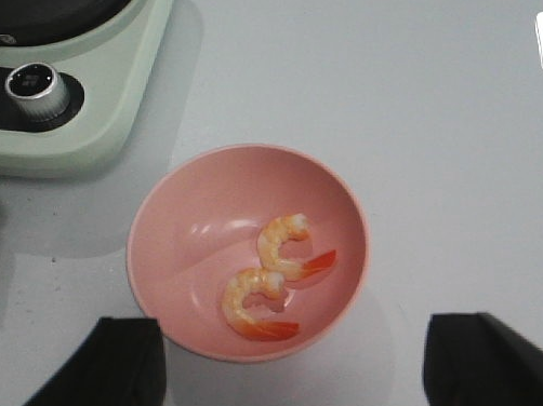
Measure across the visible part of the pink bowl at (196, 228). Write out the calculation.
True size ≈ 13.2 cm
Opposite edges: (128, 253), (367, 253)
Size in pixels = 367 − 128 = 239 px
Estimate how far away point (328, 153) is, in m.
0.40
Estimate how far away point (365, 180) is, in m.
0.39
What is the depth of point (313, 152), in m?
0.40
